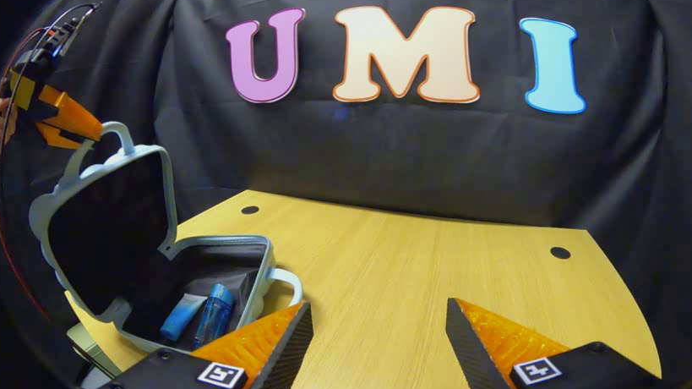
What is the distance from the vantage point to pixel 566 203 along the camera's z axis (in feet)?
1.87

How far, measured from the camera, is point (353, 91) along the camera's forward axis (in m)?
0.66

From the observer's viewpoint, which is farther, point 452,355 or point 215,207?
point 215,207

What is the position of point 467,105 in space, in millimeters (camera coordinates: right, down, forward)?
(292, -250, 581)

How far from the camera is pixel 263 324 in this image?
120 mm

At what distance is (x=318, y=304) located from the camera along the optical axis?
437 millimetres

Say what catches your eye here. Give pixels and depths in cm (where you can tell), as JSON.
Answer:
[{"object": "light wooden table", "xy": [430, 284], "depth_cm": 46.7}, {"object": "suitcase", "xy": [118, 232]}]

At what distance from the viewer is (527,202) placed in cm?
61.2

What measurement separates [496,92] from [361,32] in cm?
39.3

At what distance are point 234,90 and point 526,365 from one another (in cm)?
95.3

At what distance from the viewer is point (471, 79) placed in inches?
21.93

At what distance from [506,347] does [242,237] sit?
0.51m

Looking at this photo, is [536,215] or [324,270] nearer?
[324,270]

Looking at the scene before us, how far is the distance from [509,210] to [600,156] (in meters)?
0.34

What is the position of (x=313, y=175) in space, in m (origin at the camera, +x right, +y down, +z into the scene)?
(-0.098, -0.063, 0.797)

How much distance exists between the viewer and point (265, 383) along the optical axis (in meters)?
0.07

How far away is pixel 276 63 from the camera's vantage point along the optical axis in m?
0.69

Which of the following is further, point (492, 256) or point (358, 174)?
point (358, 174)
